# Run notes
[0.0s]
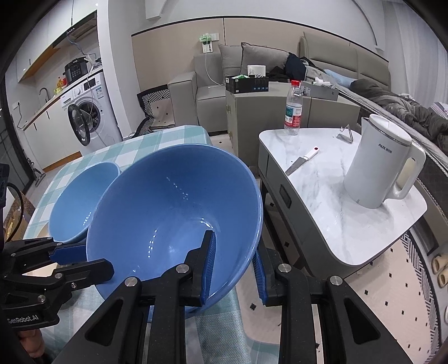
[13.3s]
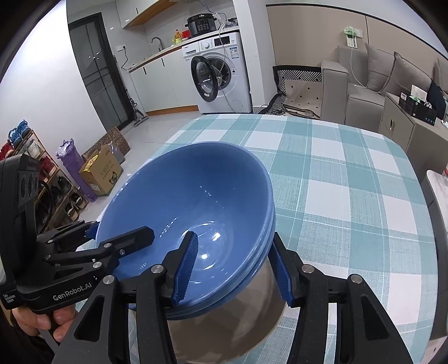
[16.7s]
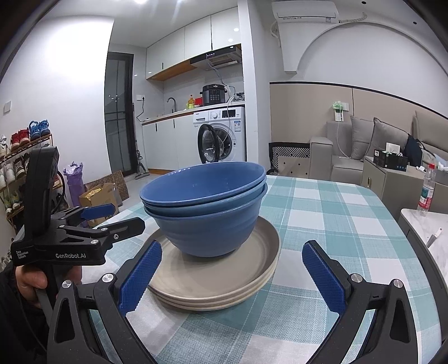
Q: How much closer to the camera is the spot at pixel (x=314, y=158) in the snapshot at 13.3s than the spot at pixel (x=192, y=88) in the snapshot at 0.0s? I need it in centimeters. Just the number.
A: 76.1
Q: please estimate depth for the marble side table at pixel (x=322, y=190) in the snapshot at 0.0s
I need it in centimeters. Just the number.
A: 42.5
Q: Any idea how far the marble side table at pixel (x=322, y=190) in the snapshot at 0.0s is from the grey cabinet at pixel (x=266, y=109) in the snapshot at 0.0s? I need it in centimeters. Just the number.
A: 45.0
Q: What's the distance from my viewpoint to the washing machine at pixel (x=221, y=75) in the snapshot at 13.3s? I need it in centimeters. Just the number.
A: 131.1
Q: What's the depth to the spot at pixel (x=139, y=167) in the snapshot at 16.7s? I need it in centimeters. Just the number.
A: 251.1
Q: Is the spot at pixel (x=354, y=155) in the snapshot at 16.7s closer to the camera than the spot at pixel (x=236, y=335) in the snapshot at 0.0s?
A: no
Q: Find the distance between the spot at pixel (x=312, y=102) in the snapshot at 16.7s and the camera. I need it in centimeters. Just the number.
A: 165.2
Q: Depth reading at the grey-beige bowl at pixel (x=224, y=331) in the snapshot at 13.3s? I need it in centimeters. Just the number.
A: 14.0
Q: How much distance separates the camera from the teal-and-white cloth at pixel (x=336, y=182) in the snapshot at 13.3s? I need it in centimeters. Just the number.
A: 26.4
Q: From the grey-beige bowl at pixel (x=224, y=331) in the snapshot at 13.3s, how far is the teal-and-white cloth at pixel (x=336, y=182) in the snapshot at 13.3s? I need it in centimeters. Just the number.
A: 28.3
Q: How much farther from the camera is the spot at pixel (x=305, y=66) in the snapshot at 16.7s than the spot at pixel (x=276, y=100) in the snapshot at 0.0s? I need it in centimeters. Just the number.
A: 88.4
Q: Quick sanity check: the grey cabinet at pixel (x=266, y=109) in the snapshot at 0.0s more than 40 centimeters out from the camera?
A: yes
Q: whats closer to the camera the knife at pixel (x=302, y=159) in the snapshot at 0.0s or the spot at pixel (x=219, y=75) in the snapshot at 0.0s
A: knife at pixel (x=302, y=159) in the snapshot at 0.0s
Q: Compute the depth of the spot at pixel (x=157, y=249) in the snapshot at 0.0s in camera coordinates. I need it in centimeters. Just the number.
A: 17.7
